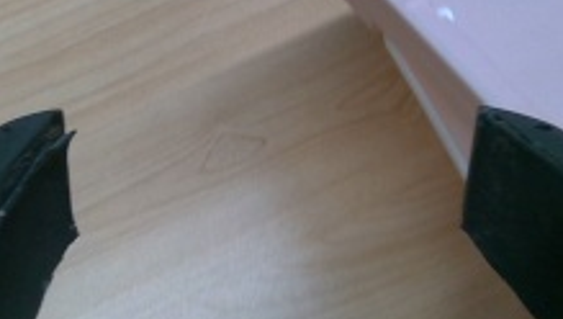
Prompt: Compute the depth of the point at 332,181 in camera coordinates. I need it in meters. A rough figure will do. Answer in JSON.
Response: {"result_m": 0.24}

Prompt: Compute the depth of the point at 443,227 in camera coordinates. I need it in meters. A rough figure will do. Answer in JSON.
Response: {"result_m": 0.24}

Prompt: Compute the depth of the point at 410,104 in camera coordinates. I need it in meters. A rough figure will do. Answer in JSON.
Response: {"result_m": 0.26}

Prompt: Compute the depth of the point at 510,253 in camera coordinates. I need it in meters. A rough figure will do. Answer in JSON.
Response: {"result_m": 0.09}

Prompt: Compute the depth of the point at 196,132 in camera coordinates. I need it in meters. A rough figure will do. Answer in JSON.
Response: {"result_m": 0.25}

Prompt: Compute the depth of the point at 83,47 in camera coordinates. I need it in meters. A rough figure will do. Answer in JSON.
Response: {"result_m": 0.26}

